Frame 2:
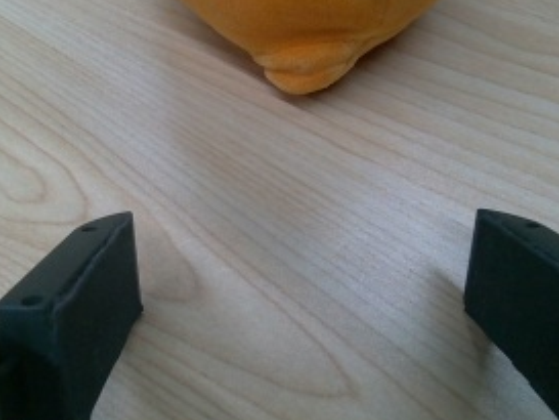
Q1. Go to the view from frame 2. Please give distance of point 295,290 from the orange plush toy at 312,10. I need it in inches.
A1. 2.6 inches

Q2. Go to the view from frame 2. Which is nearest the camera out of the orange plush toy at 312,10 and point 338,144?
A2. the orange plush toy at 312,10

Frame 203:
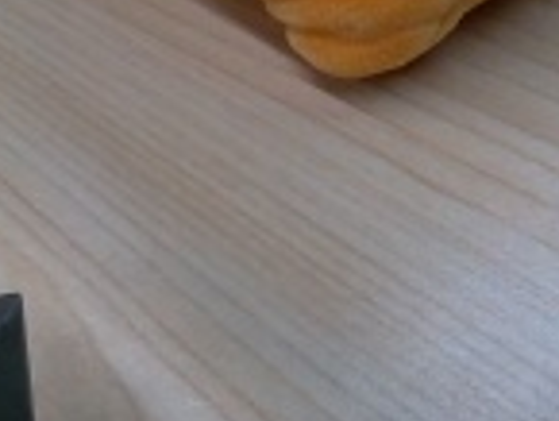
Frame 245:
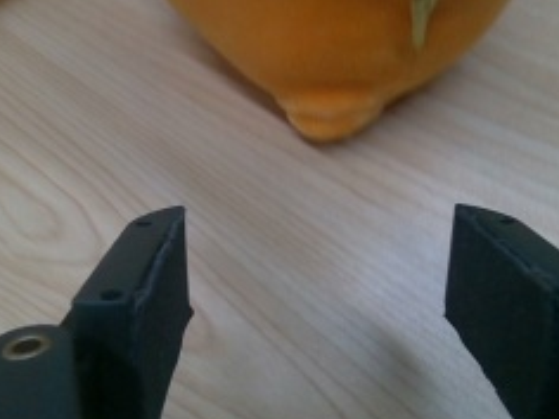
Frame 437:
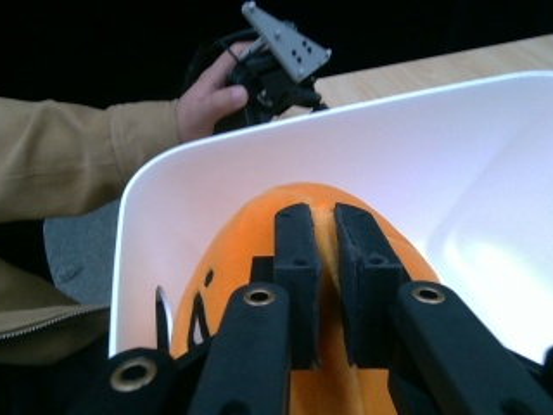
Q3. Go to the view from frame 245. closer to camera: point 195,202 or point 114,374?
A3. point 114,374

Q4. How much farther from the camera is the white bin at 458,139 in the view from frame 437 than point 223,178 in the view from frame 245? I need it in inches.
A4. 3.4 inches

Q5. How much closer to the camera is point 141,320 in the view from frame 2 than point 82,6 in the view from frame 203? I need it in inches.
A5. 1.8 inches

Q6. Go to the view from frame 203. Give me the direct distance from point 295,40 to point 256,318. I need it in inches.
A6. 1.7 inches

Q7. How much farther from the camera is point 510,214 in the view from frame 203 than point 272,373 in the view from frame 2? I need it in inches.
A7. 1.0 inches

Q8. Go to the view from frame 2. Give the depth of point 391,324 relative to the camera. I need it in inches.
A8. 4.1 inches

